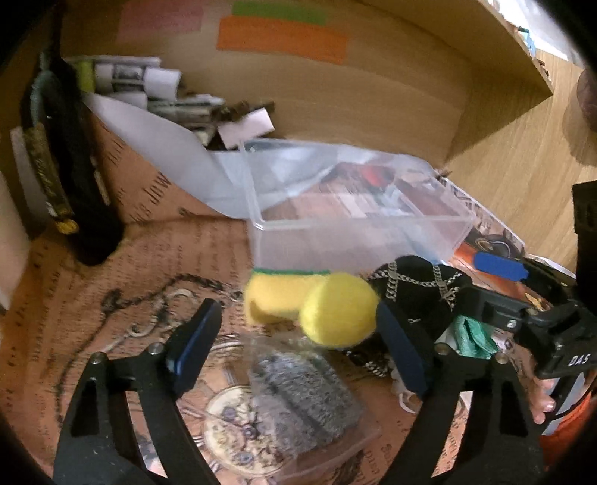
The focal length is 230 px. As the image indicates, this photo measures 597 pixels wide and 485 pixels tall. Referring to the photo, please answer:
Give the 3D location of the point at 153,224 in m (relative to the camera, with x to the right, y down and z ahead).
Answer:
(-0.155, -0.017, 0.210)

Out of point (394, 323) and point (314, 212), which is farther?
point (314, 212)

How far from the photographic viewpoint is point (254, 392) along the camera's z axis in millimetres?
107

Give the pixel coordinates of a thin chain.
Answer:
(112, 303)

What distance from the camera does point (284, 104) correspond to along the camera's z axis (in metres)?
0.326

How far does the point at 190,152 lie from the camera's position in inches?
8.80

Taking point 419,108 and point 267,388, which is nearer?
point 267,388

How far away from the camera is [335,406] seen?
3.81 inches

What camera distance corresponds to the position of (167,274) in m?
0.178

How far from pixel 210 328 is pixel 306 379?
0.188ft

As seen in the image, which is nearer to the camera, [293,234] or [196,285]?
[293,234]

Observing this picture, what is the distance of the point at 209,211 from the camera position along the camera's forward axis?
0.705 feet

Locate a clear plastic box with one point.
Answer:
(358, 223)

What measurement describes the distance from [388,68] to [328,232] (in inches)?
14.23

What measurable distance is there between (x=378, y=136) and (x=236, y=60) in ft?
0.963

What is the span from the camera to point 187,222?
220 mm

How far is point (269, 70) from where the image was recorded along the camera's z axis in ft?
0.920

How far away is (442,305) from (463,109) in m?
0.509

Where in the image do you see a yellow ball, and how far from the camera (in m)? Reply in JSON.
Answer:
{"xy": [337, 312], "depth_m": 0.117}

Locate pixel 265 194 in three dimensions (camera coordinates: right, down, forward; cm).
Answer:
(-4.1, -5.9, 28.8)
